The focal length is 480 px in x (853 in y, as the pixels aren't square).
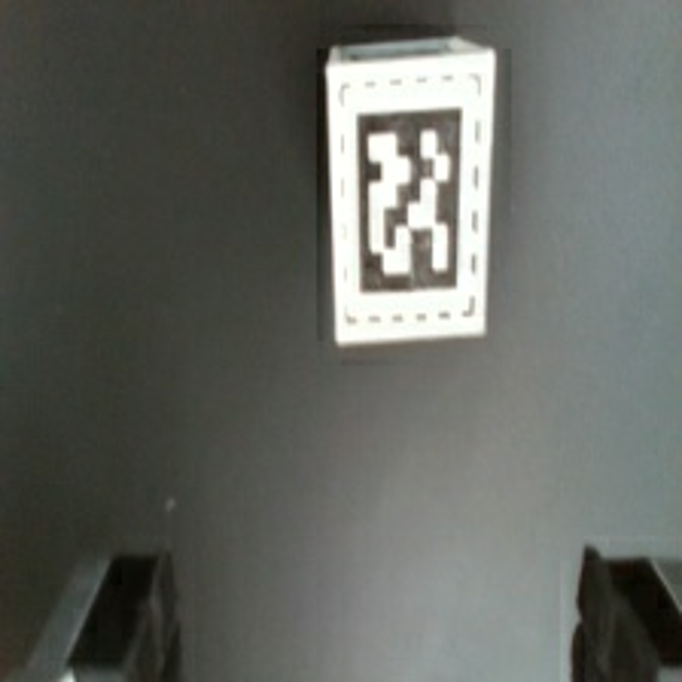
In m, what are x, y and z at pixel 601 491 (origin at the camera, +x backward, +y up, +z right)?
(-0.141, -0.026, 0.075)

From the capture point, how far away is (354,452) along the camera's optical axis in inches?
5.43

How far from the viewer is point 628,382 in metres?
0.14

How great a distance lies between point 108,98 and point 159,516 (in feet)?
0.22

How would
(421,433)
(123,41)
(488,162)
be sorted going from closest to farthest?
(488,162) → (123,41) → (421,433)

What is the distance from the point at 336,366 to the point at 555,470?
0.217ft

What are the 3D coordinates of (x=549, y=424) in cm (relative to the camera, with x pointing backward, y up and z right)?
(-13.7, -1.4, 5.8)

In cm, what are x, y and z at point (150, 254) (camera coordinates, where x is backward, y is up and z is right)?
(-12.6, 1.2, -5.1)

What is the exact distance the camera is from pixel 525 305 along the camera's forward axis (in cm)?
13.0

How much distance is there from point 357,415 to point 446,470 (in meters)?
0.03

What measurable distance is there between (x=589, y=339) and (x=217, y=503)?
4.24 inches

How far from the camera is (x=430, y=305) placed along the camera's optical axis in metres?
0.10

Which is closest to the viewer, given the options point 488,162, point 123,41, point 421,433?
point 488,162

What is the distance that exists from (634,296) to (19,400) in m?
0.17

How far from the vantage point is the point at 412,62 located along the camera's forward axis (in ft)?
0.29

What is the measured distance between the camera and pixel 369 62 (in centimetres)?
9.1

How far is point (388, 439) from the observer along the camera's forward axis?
137mm

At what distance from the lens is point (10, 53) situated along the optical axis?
11.6cm

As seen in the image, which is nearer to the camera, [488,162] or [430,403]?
[488,162]

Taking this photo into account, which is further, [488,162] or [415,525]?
[415,525]

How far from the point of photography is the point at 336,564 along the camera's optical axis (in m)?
0.14

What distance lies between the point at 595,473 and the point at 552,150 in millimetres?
56

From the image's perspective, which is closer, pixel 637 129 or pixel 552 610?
pixel 637 129
